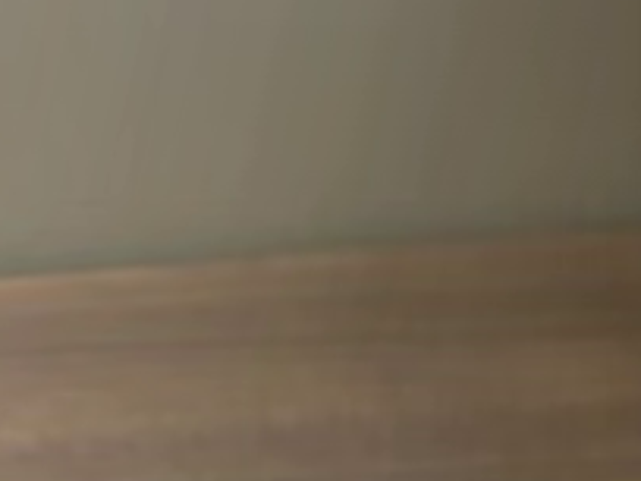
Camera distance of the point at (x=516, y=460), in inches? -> The point at (x=516, y=460) sits about 18 in away.
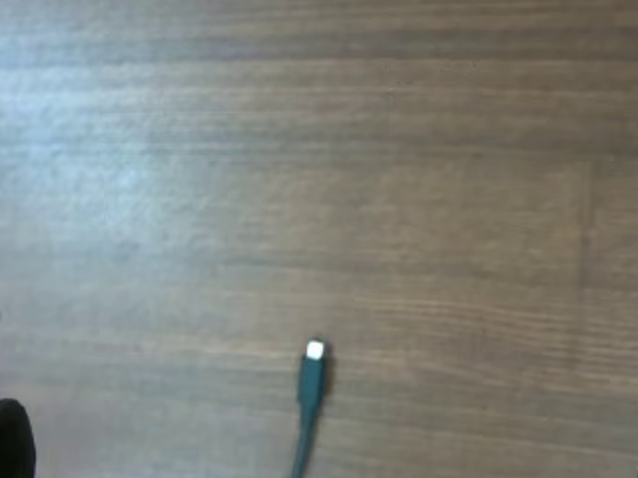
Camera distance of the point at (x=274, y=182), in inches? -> The point at (x=274, y=182) sits about 12 in away.
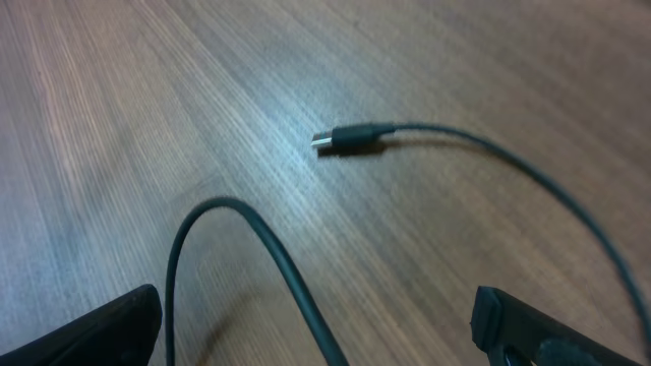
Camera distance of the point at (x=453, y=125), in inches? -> The point at (x=453, y=125) sits about 8 in away.
